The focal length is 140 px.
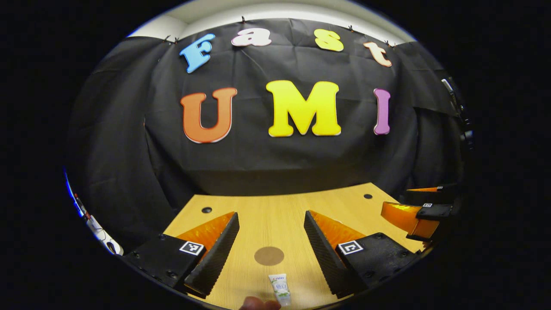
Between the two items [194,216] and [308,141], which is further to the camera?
[308,141]

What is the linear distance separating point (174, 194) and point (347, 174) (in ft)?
2.962

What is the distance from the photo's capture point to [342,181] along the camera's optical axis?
0.633 meters

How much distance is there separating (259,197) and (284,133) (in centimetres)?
33.5

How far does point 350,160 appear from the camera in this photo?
60.1 centimetres

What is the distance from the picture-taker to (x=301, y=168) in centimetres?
59.1

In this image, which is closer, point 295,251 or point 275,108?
point 295,251

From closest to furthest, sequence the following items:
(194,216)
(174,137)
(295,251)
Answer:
(295,251), (194,216), (174,137)

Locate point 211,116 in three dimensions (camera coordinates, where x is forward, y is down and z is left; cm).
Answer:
(50.8, -19.4, 27.0)

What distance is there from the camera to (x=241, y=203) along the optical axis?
0.538 m

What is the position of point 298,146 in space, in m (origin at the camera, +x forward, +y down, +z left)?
(0.566, -0.050, -0.099)

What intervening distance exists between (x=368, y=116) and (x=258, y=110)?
53.8 centimetres

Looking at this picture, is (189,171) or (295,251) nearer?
(295,251)

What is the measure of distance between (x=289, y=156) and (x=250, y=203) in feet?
0.918

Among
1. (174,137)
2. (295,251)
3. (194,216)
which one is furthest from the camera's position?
(174,137)

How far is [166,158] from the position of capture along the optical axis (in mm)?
503

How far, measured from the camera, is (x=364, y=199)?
48.9cm

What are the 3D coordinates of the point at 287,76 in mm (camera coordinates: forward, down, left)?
(502, -400, -56)

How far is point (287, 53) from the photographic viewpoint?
0.473m

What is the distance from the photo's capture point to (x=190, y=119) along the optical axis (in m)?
0.497

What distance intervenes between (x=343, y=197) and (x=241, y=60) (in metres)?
0.857

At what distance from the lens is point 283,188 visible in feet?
1.987

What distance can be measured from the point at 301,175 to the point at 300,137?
0.191 m
